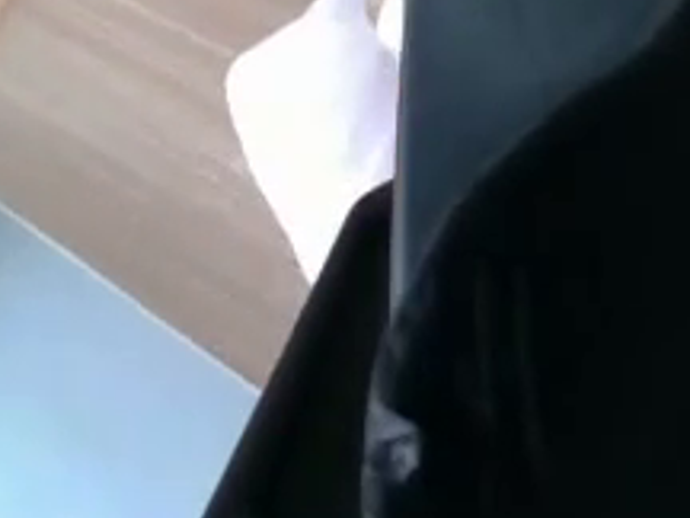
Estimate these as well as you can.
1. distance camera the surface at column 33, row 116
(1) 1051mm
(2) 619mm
2
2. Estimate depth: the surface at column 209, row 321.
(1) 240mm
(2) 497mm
2
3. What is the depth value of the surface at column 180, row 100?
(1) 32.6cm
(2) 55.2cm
2
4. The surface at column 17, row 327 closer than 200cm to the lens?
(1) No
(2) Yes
2
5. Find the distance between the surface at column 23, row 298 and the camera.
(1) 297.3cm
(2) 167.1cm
2
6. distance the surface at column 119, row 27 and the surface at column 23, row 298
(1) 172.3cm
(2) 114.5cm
2
